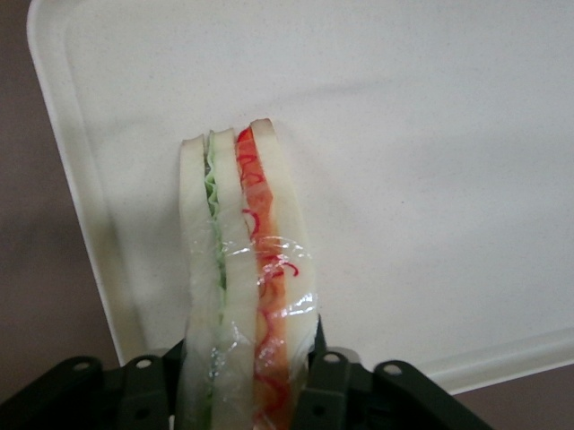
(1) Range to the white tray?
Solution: Roughly 20.6 cm.
